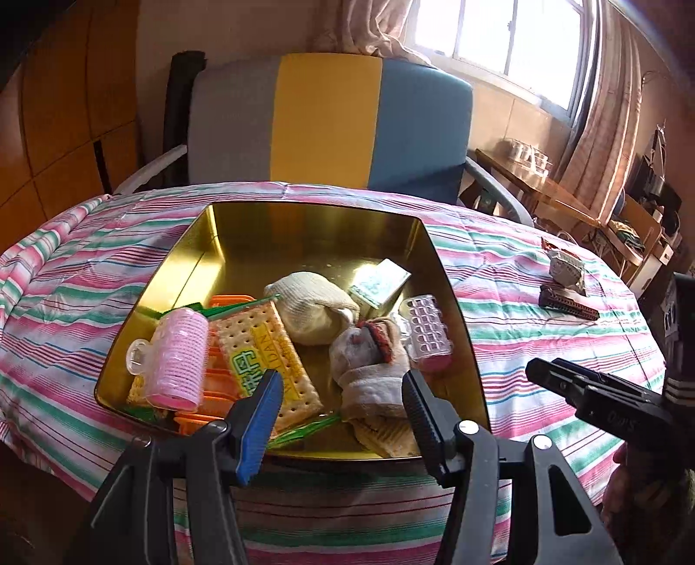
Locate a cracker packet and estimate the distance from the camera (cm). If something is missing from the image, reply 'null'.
(260, 351), 16.9 centimeters

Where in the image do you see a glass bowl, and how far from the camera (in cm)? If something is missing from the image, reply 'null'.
null

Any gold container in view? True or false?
true

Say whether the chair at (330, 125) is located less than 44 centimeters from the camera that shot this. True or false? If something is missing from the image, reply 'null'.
false

